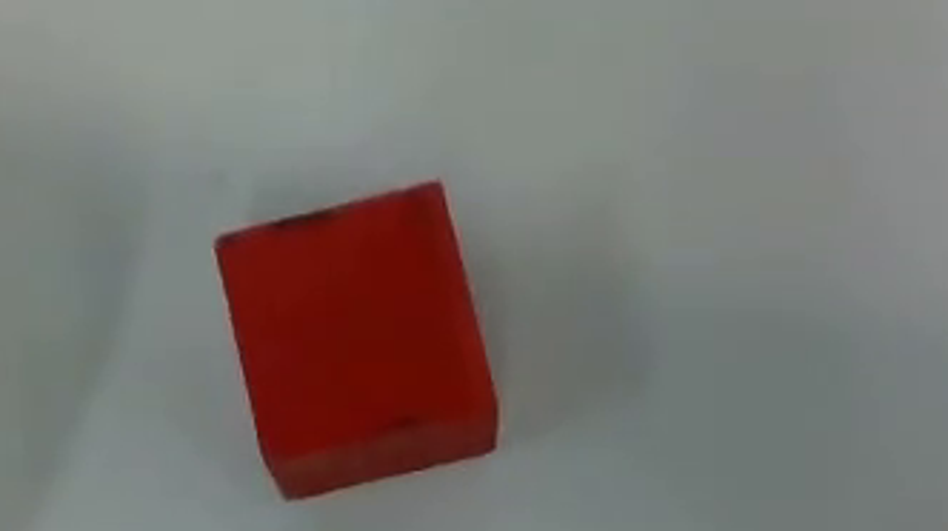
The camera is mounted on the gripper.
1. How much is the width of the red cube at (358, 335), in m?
0.048 m.
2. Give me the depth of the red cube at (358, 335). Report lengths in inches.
13.7 in.
